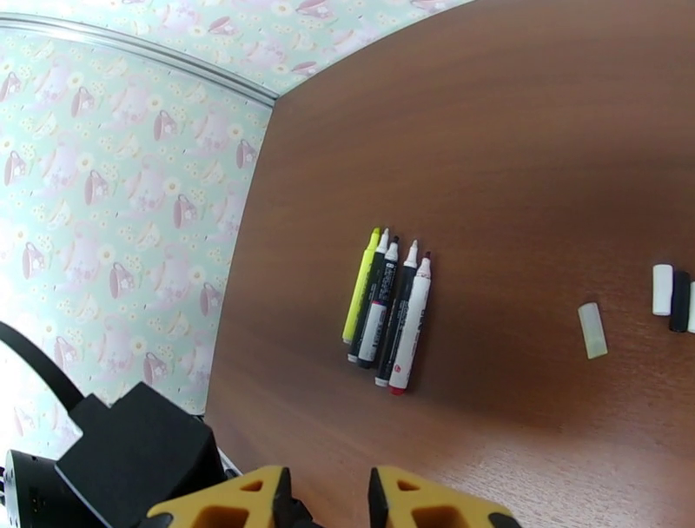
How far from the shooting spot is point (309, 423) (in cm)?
41.8

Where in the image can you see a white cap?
(663, 289)

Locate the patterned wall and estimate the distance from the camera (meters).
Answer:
[130, 174], 0.590 meters

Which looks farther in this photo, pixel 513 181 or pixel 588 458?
pixel 513 181

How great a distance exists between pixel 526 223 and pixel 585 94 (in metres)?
0.139

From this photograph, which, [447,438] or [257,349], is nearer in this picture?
[447,438]

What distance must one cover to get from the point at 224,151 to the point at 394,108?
435 millimetres

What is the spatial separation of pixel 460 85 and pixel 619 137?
7.56 inches

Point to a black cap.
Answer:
(680, 302)

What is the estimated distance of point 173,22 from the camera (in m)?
0.475

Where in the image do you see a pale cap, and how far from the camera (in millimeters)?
(592,331), 200 millimeters

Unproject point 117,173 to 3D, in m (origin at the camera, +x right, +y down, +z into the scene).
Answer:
(-0.422, -0.221, 0.573)

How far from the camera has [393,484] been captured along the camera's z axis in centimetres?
7.7

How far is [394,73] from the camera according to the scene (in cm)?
42.4

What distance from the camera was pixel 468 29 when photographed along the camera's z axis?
334 millimetres

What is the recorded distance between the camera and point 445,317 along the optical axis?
30.9 centimetres

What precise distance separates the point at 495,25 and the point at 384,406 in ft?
1.444

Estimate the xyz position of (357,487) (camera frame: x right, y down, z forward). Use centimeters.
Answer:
(1.8, 20.5, 34.0)

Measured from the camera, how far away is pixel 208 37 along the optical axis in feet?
1.752

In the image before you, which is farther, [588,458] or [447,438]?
[447,438]

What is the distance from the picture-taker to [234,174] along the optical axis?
0.729 metres
